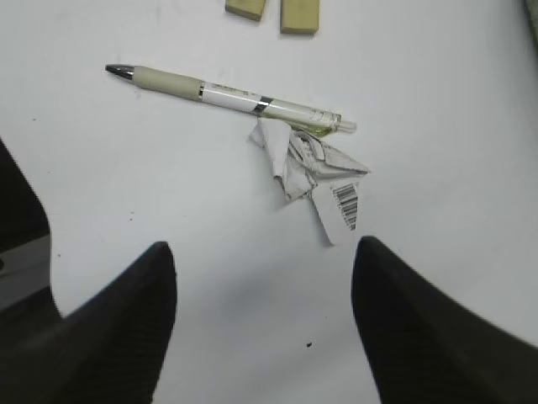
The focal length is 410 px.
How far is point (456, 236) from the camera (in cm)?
26.8
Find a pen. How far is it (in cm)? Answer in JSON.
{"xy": [320, 122], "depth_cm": 25.2}
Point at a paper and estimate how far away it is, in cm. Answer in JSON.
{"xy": [311, 168], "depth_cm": 24.4}
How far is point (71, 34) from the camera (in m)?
0.233
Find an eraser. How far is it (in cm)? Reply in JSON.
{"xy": [299, 18], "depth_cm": 23.5}
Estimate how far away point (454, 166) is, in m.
0.264
